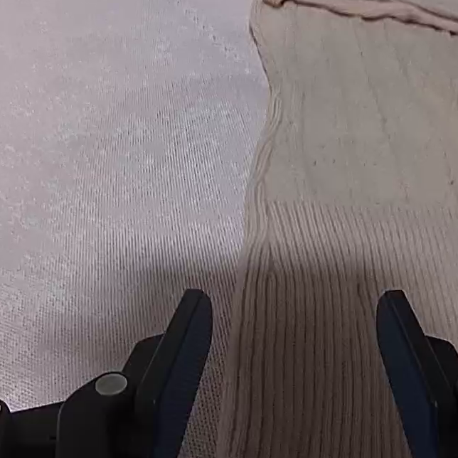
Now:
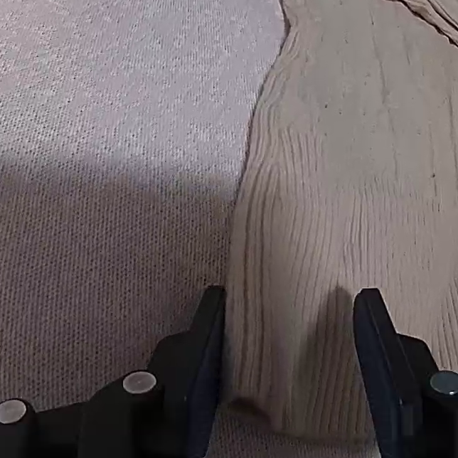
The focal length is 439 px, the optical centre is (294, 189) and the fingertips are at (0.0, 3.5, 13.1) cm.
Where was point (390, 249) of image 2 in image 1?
[413, 277]
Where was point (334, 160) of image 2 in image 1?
[333, 213]
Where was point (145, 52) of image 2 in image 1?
[140, 171]
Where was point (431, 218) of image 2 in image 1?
[456, 230]
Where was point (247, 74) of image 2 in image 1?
[237, 156]
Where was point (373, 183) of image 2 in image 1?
[382, 219]
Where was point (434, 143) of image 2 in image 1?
[448, 150]
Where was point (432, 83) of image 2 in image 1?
[435, 89]
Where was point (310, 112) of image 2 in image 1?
[296, 177]
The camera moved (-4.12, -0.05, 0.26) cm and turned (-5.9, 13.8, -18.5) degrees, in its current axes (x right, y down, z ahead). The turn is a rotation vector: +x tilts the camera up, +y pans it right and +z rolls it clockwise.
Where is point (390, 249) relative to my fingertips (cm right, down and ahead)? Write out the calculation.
Match in image 1: (413, 277)
Lens distortion: small
Corrected for the turn = (413, 277) rotated by (5.9, -13.8, 18.5) degrees = (280, 245)
Parallax in x = 280 - 390 = -110 px
Pixels from centre = 280 - 294 = -14 px
Depth = (focal length × move right - pixels from centre × move ahead) / parallax = (439 × (-4.12) - (-14) × 0.26) / (-110) = (-1808.68 - (-3.64)) / (-110) = -1805.04 / (-110) = 16.4 cm
Right of the camera = (x - centre x) × depth / focal length = (390 - 294) × 16.4 / 439 = 3.6 cm
Down from the camera = (y - centre y) × depth / focal length = (249 - 189) × 16.4 / 439 = 2.2 cm
From the fingertips = (right, down, depth) - fingertips = (3.6, 2.2, 16.4) - (0.0, 3.5, 13.1) = (3.6, -1.3, 3.3) cm
Between the fingers? no
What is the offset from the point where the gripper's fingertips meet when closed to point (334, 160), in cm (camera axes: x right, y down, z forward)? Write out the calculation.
Match in image 1: (333, 213)
Lens distortion: small
Corrected for the turn = (333, 213) rotated by (5.9, -13.8, 18.5) degrees = (226, 162)
Parallax in x = 226 - 334 = -108 px
Pixels from centre = 226 - 294 = -68 px
Depth = (focal length × move right - pixels from centre × move ahead) / parallax = (439 × (-4.12) - (-68) × 0.26) / (-108) = (-1808.68 - (-17.68)) / (-108) = -1791 / (-108) = 16.6 cm
Right of the camera = (x - centre x) × depth / focal length = (334 - 294) × 16.6 / 439 = 1.5 cm
Down from the camera = (y - centre y) × depth / focal length = (160 - 189) × 16.6 / 439 = -1.1 cm
From the fingertips = (right, down, depth) - fingertips = (1.5, -1.1, 16.6) - (0.0, 3.5, 13.1) = (1.5, -4.6, 3.5) cm
Between the fingers? no
